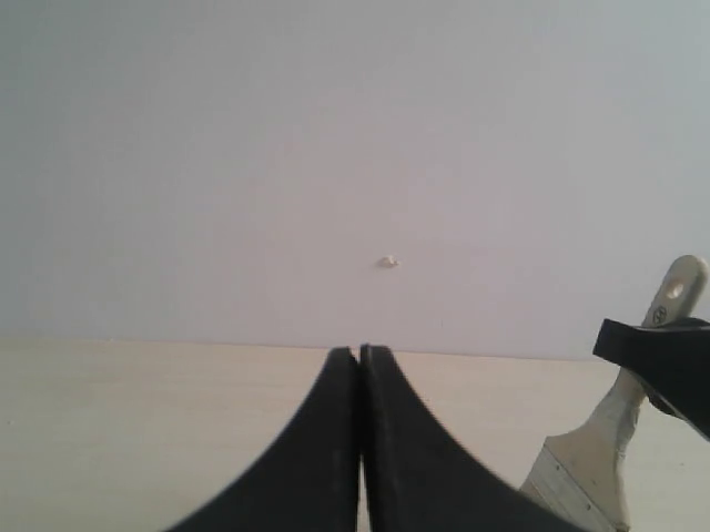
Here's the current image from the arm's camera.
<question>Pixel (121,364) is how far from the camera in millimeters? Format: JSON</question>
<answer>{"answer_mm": 631}</answer>
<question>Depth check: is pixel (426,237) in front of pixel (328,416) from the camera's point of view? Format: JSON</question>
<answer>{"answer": false}</answer>
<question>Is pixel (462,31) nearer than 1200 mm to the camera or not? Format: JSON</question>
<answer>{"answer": true}</answer>
